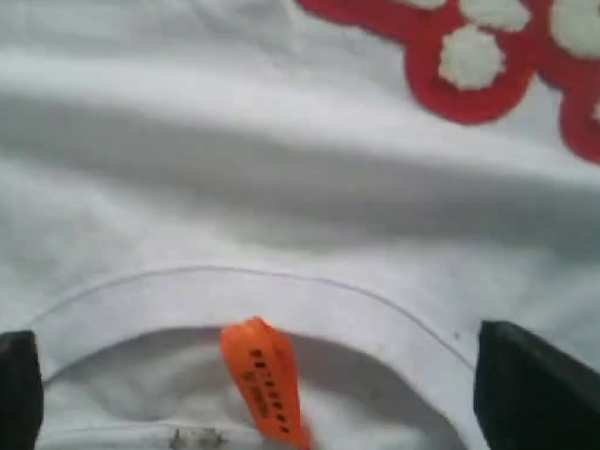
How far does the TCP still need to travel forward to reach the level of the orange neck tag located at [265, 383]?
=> 52 mm.
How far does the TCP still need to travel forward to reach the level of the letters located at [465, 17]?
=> 91 mm.
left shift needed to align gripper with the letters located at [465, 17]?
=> Nope.
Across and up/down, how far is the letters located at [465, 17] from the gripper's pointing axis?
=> 65 mm right, 65 mm up.
